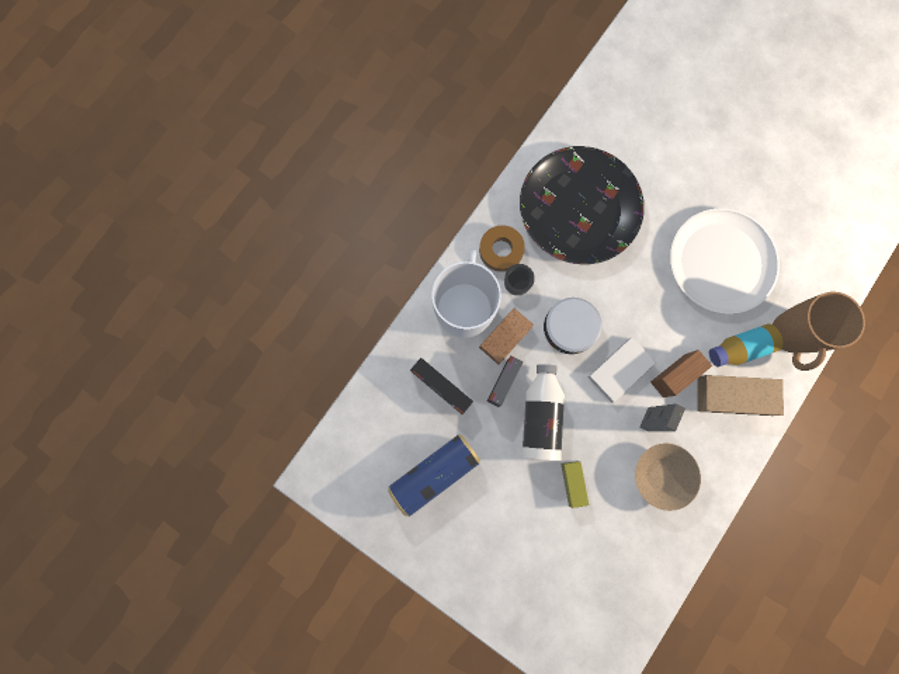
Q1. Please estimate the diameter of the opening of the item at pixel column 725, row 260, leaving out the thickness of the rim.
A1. around 0.166 m

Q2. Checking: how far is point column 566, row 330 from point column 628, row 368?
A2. around 0.113 m

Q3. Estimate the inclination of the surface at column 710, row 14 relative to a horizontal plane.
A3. around 0 degrees

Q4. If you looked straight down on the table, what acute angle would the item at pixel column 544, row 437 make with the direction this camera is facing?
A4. around 2 degrees

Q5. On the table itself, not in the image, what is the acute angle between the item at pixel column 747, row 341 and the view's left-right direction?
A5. around 19 degrees

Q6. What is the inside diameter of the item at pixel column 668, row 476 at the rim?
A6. around 0.095 m

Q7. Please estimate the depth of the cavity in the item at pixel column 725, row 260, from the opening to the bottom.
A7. around 0.012 m

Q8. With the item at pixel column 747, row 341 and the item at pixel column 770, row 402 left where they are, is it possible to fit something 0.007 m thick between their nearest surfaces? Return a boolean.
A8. true

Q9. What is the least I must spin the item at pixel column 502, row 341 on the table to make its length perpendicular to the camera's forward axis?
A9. around 48 degrees

